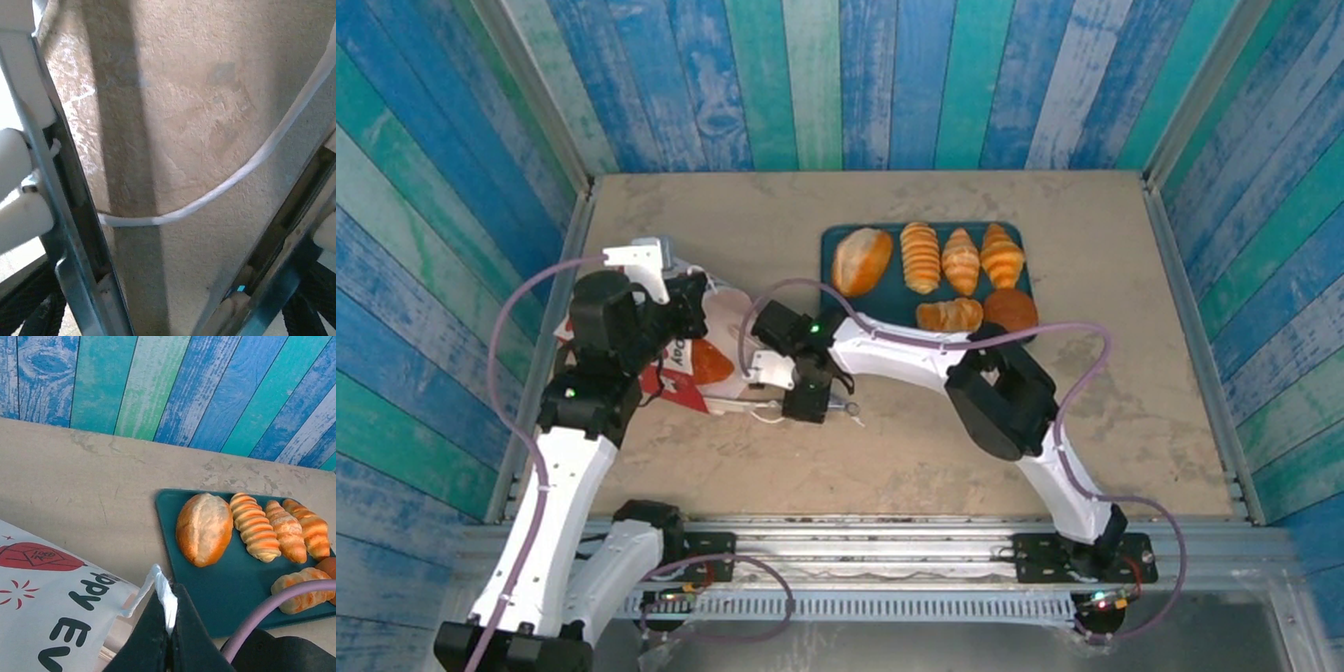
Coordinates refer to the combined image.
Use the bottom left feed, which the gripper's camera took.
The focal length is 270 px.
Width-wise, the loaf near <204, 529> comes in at 9.4 centimetres.
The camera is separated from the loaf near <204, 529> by 43.0 centimetres.
